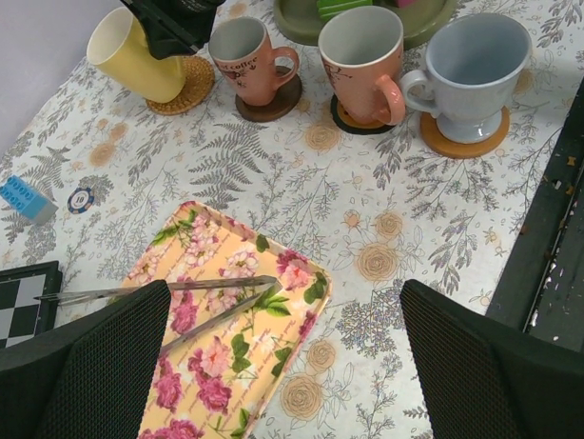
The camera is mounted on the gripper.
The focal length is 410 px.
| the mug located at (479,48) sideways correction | Right by 0.18 meters |
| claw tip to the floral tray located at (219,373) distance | 0.28 meters |
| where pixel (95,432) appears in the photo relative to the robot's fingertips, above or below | Below |
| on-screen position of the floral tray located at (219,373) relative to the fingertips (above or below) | Below |
